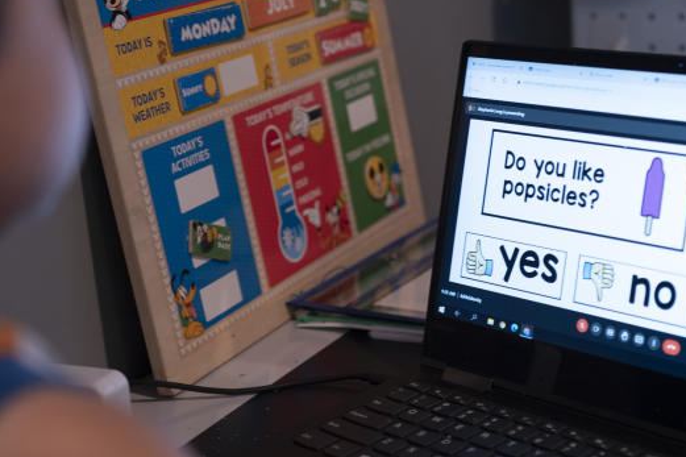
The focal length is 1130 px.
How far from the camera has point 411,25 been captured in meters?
1.43

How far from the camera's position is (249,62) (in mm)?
1111

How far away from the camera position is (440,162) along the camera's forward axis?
154 centimetres

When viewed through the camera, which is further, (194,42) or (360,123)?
(360,123)

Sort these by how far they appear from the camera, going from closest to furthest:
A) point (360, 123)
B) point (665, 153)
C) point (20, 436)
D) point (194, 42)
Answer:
1. point (20, 436)
2. point (665, 153)
3. point (194, 42)
4. point (360, 123)

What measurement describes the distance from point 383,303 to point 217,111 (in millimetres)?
249

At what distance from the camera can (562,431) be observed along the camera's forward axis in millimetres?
861

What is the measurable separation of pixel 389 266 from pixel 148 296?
31 cm

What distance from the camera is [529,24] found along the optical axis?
1.69 m

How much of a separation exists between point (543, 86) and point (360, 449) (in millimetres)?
332

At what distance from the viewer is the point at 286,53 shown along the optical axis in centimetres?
115

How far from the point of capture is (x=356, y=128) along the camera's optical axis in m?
1.25

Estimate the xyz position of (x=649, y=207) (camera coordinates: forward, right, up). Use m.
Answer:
(0.86, 0.24, 0.02)

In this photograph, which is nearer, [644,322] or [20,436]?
[20,436]

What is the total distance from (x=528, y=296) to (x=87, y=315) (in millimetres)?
395

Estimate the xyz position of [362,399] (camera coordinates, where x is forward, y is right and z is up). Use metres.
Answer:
(0.96, 0.02, -0.14)

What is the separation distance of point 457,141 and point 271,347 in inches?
11.0

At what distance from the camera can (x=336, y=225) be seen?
4.00ft

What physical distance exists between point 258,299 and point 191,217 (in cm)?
12

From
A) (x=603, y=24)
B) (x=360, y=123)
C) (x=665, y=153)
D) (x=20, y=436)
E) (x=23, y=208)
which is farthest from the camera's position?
(x=603, y=24)

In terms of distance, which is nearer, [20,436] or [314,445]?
[20,436]

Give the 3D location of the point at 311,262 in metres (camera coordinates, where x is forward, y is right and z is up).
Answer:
(1.18, -0.03, -0.04)

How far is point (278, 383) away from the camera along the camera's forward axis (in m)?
1.02
